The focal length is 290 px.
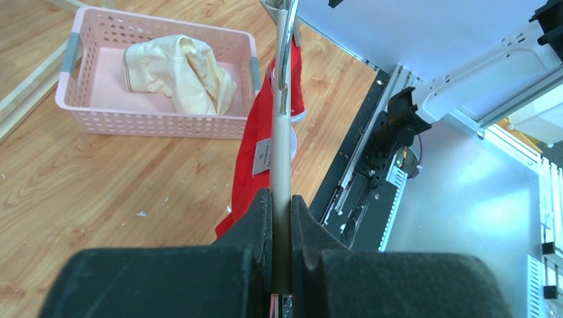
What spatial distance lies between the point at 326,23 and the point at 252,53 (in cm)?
41.0

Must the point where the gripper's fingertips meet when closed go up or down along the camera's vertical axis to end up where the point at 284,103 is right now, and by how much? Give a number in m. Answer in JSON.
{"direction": "up", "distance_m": 0.051}

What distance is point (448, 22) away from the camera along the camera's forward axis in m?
0.686

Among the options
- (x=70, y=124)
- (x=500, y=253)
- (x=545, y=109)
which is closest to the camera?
(x=70, y=124)

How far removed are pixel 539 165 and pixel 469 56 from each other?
1.320 ft

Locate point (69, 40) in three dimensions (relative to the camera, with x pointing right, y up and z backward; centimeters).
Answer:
(-33.2, 18.5, -43.2)

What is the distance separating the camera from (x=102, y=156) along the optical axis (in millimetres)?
455

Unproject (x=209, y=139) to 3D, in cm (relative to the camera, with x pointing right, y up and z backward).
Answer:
(-14.2, 4.1, -52.7)

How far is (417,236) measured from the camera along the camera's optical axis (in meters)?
0.576

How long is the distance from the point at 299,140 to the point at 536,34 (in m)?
0.393

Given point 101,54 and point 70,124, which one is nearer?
point 70,124

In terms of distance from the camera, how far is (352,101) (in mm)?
693

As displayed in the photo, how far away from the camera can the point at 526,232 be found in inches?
26.93

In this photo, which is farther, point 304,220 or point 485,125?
point 485,125

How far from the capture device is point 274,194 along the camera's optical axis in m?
0.134

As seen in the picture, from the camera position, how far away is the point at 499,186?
726 millimetres

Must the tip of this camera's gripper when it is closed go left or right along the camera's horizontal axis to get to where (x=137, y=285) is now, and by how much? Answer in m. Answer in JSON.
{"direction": "left", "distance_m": 0.016}

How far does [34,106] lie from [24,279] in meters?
0.261

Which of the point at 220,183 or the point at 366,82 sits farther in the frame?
the point at 366,82

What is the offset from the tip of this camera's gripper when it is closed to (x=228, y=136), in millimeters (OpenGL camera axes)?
(-106, 64, -376)

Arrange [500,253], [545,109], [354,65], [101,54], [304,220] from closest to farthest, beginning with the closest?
1. [304,220]
2. [101,54]
3. [500,253]
4. [354,65]
5. [545,109]

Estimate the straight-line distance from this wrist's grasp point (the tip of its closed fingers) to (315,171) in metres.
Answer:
0.425

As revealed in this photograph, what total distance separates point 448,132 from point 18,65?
36.75 inches

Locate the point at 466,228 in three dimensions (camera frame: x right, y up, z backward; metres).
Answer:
(0.398, -0.147, -0.628)

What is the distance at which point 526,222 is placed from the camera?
0.698 m

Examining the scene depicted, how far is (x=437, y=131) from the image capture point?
74.2 cm

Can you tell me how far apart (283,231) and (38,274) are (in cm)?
42.2
